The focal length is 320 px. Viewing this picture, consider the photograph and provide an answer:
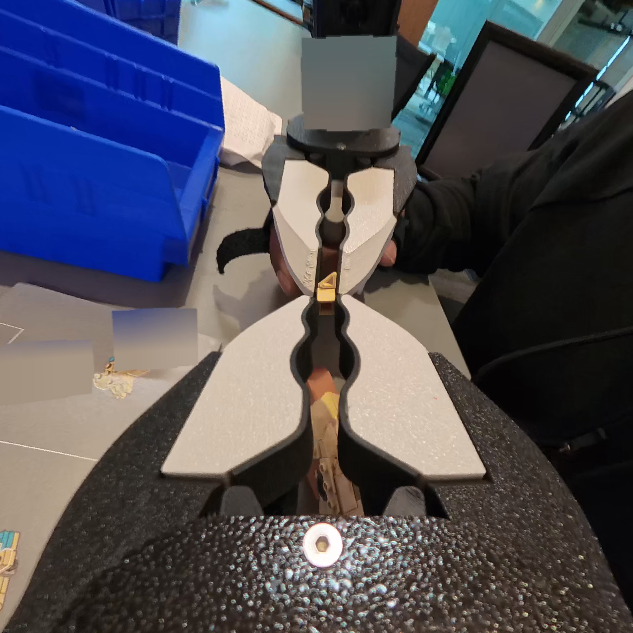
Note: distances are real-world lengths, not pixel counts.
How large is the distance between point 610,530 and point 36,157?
0.394 meters

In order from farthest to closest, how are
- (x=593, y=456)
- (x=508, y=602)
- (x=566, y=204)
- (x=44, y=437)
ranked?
(x=566, y=204)
(x=593, y=456)
(x=44, y=437)
(x=508, y=602)

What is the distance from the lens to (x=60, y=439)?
16.0 cm

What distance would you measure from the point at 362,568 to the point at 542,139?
88.4 centimetres

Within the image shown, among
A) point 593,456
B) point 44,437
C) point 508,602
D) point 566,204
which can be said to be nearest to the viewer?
point 508,602

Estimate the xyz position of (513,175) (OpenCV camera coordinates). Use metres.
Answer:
(0.216, -0.153, 0.347)

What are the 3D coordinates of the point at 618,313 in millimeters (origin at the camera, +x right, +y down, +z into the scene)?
(218, -1, 223)

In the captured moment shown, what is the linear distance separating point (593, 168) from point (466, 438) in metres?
0.318

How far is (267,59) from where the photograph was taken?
3.636ft

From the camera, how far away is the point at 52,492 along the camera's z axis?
146 millimetres

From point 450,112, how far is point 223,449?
0.930 m

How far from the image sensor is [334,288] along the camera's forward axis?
147 millimetres

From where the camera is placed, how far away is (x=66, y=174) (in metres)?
0.178

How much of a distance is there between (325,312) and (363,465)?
8.9 cm

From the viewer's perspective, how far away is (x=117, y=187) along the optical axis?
18.4cm

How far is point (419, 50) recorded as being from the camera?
737mm

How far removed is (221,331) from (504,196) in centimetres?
32.9

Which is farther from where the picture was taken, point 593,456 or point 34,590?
point 593,456

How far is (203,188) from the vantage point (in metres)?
0.265

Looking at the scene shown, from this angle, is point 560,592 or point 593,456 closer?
point 560,592

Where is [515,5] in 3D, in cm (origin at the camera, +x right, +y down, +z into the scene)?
(204.7, -315.8, 331.0)

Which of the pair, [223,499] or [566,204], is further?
[566,204]

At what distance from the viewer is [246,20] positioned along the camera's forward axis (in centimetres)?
151.4
